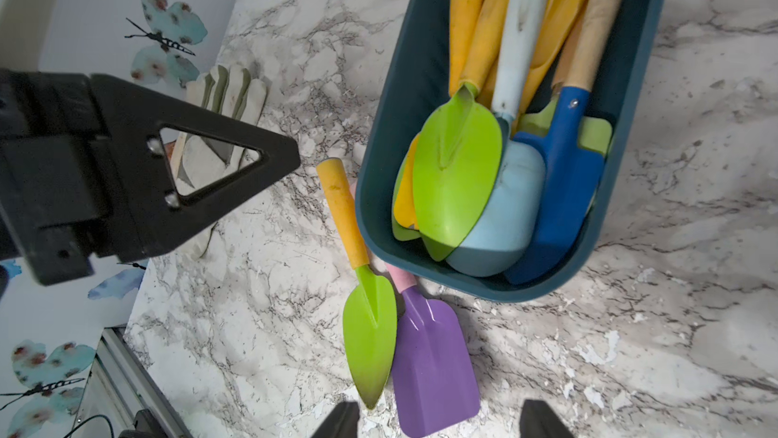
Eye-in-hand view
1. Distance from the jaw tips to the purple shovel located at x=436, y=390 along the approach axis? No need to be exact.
0.10 metres
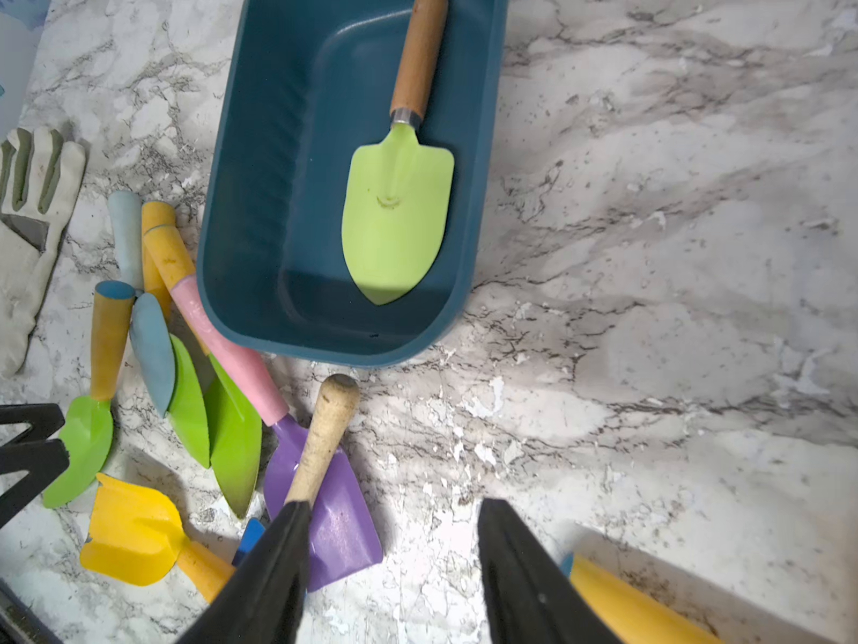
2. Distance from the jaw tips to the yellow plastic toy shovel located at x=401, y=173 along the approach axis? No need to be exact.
0.18 metres
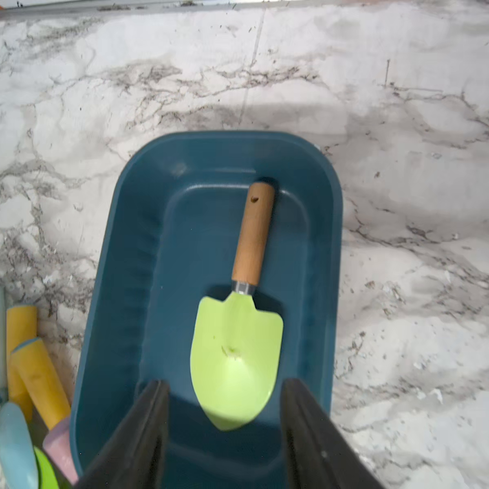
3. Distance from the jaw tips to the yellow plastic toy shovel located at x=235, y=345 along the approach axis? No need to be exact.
0.10 metres
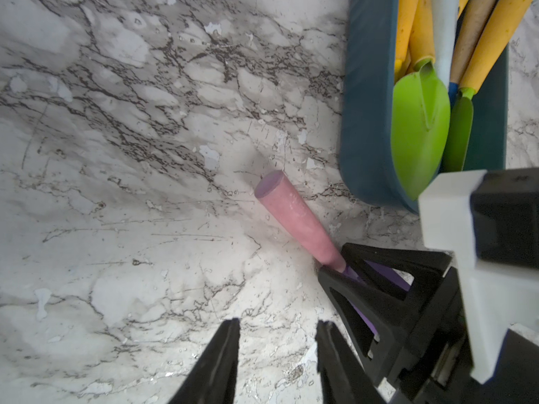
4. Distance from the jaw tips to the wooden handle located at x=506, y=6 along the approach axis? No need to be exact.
0.20 metres
